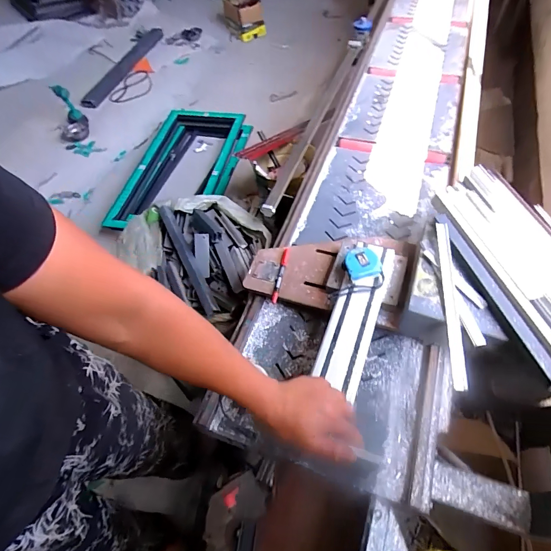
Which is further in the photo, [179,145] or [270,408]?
[179,145]

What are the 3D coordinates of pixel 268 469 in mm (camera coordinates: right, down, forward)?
(-21, 611, 1135)

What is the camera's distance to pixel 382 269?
695 millimetres

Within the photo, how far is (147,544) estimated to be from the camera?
91.3 cm

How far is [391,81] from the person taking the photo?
4.186 ft

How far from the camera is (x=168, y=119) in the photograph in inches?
94.50

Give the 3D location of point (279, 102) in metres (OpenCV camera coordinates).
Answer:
(0.031, -1.250, 2.606)

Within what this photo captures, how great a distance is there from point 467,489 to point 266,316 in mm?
464

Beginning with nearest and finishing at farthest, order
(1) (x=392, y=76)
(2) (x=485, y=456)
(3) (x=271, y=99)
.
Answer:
(2) (x=485, y=456)
(1) (x=392, y=76)
(3) (x=271, y=99)

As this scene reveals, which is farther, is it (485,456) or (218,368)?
(485,456)

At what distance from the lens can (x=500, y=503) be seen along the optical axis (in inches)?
22.67

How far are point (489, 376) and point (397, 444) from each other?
0.774 ft

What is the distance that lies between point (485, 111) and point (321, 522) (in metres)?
2.513

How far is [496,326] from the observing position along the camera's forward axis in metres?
0.596

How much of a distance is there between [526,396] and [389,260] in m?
0.378

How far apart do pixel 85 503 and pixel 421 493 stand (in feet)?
1.704

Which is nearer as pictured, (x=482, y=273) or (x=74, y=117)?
(x=482, y=273)

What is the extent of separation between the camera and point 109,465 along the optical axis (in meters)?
0.562

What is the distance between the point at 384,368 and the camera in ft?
2.266

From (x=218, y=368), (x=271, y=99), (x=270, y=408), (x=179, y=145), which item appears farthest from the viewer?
(x=271, y=99)

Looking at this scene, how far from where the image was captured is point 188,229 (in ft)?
3.388

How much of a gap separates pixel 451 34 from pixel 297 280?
1.367 meters

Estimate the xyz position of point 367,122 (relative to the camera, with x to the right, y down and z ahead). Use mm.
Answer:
(292, -486, 1141)
